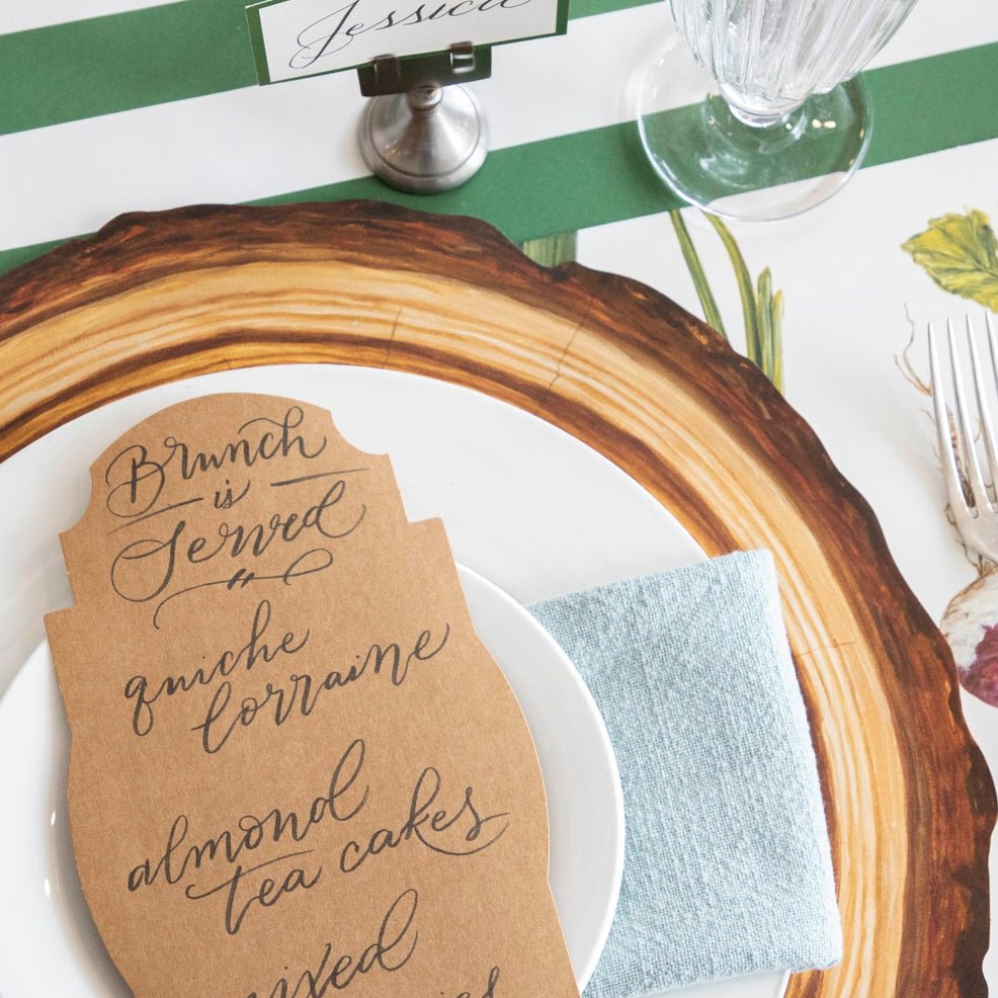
Prompt: How far is the kraft paper menu card at column 310, row 829 from where the picture was taken? Round it.
Response: About 46 cm.

Prompt: Please tell me the depth of the white place card at column 412, row 11 as seen from the camera. Round it.
Response: About 50 cm.

Prompt: What's the camera depth reading for the glass foot? Round it.
Response: About 59 cm.

Prompt: How far away does the spot at column 555, row 360 sit from the point where this was shot? Round it.
Response: About 55 cm.

Prompt: Find the distance between the spot at column 217, row 613 and the camera. Round it.
Response: About 48 cm.

Prompt: Under 90 cm from the camera, the spot at column 928, row 868? True or false?
Response: True.

Prompt: In the actual world, the white place card at column 412, row 11 is how far from the glass foot at column 742, row 148? Round it.
Response: About 13 cm.

